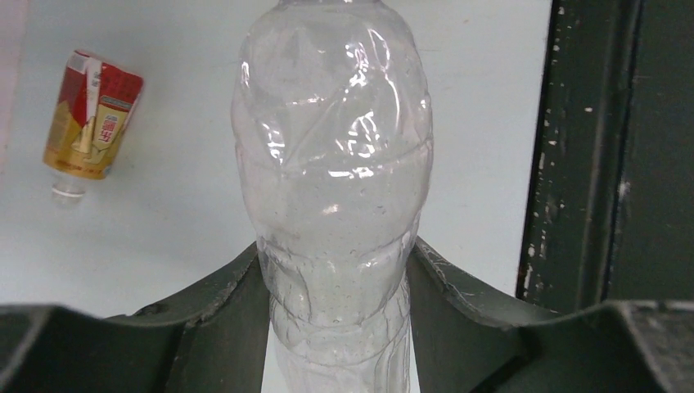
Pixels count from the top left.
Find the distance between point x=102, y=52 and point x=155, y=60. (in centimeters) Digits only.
9.5
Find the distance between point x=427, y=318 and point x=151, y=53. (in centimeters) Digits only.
48.9
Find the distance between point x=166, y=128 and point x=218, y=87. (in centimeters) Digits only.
8.6
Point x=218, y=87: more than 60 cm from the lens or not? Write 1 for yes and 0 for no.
0
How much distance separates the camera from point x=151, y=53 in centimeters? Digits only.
44.4
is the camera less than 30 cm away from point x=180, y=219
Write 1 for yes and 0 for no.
0
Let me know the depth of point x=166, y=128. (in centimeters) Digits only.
42.9
